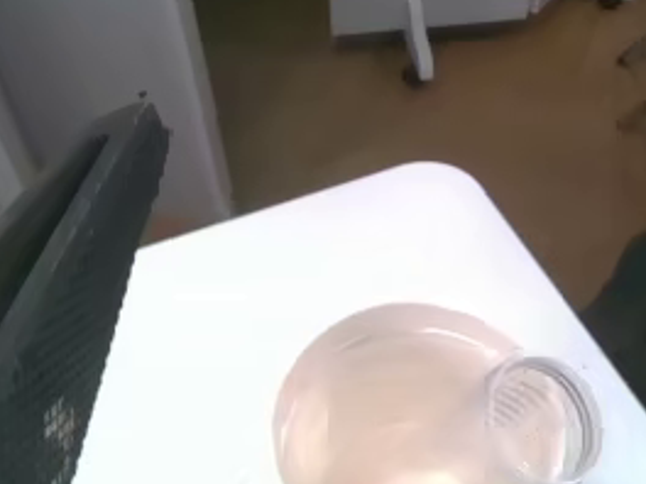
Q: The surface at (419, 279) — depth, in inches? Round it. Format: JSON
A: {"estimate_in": 13}
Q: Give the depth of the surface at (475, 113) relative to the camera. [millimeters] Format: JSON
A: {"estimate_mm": 1414}
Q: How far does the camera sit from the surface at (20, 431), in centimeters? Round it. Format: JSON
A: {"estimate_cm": 8}
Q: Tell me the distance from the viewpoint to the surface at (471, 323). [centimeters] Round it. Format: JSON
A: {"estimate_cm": 22}
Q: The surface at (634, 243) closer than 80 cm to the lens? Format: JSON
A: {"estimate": false}
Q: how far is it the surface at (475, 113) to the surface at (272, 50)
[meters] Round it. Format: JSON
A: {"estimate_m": 0.42}
